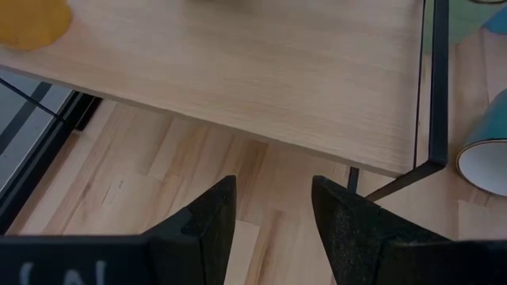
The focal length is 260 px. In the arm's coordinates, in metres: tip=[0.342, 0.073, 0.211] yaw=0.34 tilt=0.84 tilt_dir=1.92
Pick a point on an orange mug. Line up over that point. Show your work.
Orange mug: pixel (34, 19)
Spot straight below the gripper: (267, 248)
Error right in the picture ≈ -0.200 m
Error up in the picture ≈ 0.162 m
Picture right, in the arm's axes = (cos(yaw), sin(yaw)) = (cos(0.34), sin(0.34)) = (0.943, 0.333)
Picture up, in the arm's axes = (-sin(yaw), cos(yaw)) = (-0.333, 0.943)
Move = error right × picture right + error up × picture up = -0.200 × (0.943, 0.333) + 0.162 × (-0.333, 0.943) = (-0.243, 0.086) m
Target = tip + move = (0.342, 0.073) + (-0.243, 0.086) = (0.099, 0.159) m
Distance to move = √((-0.243)² + 0.086²) = 0.258 m
Lined up before moving (within 0.02 m)? 0.258 ≥ 0.02, so no
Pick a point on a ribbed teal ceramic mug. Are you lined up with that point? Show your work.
Ribbed teal ceramic mug: pixel (481, 161)
Spot straight below the gripper: (267, 248)
Error right in the picture ≈ 0.265 m
Error up in the picture ≈ 0.094 m
Picture right, in the arm's axes = (cos(yaw), sin(yaw)) = (cos(0.34), sin(0.34)) = (0.943, 0.333)
Picture up, in the arm's axes = (-sin(yaw), cos(yaw)) = (-0.333, 0.943)
Move = error right × picture right + error up × picture up = 0.265 × (0.943, 0.333) + 0.094 × (-0.333, 0.943) = (0.219, 0.177) m
Target = tip + move = (0.342, 0.073) + (0.219, 0.177) = (0.561, 0.250) m
Distance to move = √(0.219² + 0.177²) = 0.282 m
Lined up (within 0.02 m)? 0.282 ≥ 0.02, so no
